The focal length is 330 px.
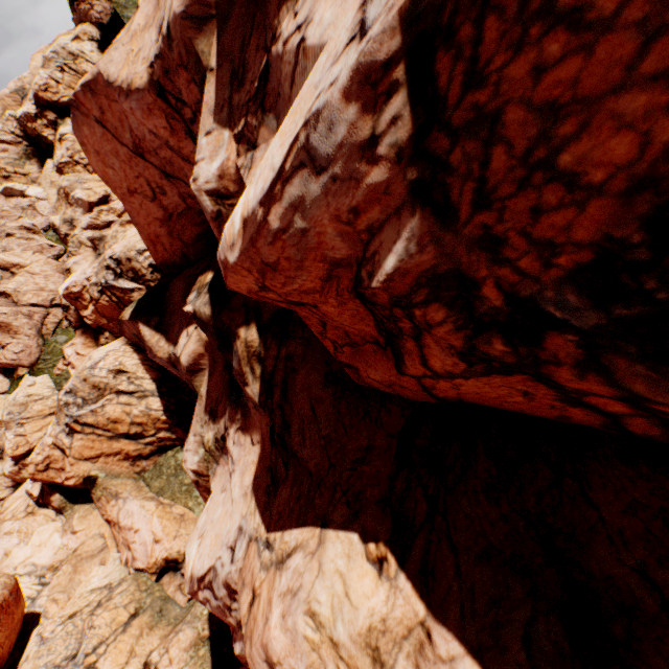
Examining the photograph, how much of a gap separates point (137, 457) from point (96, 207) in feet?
97.2

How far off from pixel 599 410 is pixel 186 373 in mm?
19510

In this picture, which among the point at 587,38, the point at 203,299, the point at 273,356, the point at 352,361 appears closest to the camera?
the point at 587,38

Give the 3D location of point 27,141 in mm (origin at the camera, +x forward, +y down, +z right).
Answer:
(44312, -25549, -40643)

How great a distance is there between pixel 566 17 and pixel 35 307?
1788 inches

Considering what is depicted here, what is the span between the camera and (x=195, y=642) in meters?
19.5

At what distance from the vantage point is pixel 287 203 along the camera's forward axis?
6.05 m

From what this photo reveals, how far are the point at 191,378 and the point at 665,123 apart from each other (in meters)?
20.9

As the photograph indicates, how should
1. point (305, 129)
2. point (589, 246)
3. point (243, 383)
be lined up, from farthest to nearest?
point (243, 383) > point (305, 129) > point (589, 246)

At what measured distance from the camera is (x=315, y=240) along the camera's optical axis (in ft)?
20.2

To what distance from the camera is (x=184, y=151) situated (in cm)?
1742

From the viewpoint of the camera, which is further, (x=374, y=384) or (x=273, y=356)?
(x=273, y=356)

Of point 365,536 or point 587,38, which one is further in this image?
point 365,536

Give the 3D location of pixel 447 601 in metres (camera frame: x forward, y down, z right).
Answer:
(6.57, 5.25, 2.23)

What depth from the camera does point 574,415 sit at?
6.29 meters

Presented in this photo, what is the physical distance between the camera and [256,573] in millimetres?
10656

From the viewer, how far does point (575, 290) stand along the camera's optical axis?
12.2 feet

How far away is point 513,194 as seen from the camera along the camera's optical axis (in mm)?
3857

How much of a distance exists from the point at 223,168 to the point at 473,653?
46.4ft

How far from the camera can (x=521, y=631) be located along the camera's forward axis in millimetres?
5945

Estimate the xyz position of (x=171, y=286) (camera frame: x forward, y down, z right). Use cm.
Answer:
(2545, -362, -1237)

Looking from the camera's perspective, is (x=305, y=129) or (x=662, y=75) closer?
(x=662, y=75)

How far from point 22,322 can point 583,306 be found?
146ft
